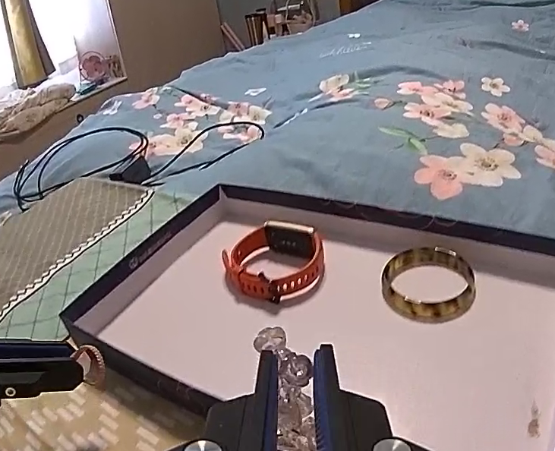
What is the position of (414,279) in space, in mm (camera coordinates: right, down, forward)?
(92, 36, 305)

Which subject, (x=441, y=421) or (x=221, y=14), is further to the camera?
(x=221, y=14)

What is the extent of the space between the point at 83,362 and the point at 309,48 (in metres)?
1.291

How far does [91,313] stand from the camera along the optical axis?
304 mm

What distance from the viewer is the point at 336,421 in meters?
0.083

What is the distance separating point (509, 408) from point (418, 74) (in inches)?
30.09

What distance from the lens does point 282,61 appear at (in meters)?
1.283

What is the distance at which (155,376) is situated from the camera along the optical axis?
0.239 metres

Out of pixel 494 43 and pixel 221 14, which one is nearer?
pixel 494 43

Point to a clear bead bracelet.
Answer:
(282, 354)

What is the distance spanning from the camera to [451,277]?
300 millimetres

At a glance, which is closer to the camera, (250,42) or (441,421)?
(441,421)

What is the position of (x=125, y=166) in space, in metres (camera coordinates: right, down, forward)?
(-0.277, -0.109, 0.817)

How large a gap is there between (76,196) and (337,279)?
0.358m

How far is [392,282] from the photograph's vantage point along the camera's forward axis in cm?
30.6

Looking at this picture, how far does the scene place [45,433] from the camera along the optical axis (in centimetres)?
23.8

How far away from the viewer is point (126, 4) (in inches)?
91.16

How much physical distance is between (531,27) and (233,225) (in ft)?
4.948
